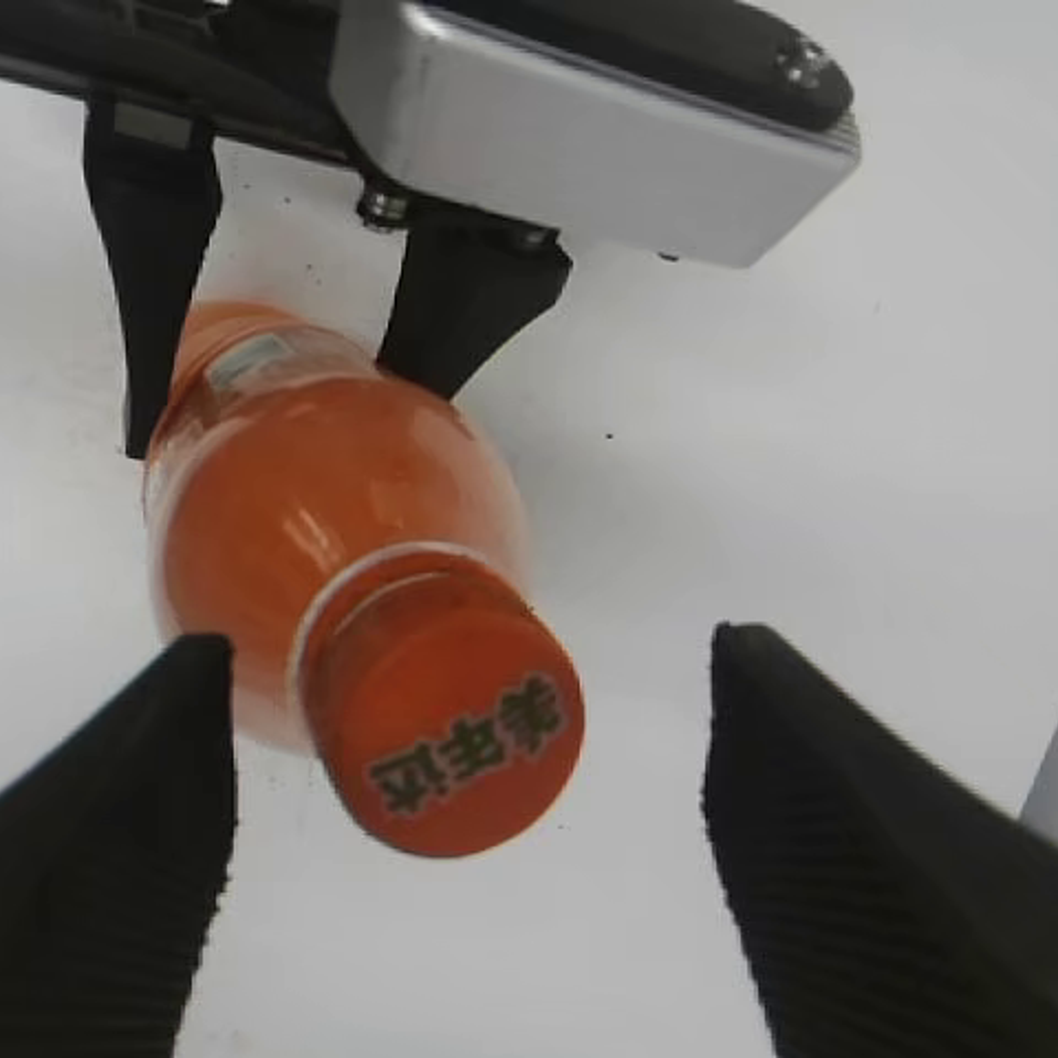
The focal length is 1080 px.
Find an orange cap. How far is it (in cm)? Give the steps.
Location: (444, 695)
Endpoints: (385, 589), (508, 835)
Span in the image = sqrt((508 - 385)^2 + (835 - 589)^2) = 275 px
Physical span ≈ 3.1 cm
Distance from the camera = focal length * physical span / span in the image = 1080 * 3.1 / 275 = 12.2 cm
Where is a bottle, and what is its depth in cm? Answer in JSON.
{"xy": [336, 523], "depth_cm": 15.0}
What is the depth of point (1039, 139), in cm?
42.6
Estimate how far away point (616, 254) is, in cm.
37.8
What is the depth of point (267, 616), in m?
0.146
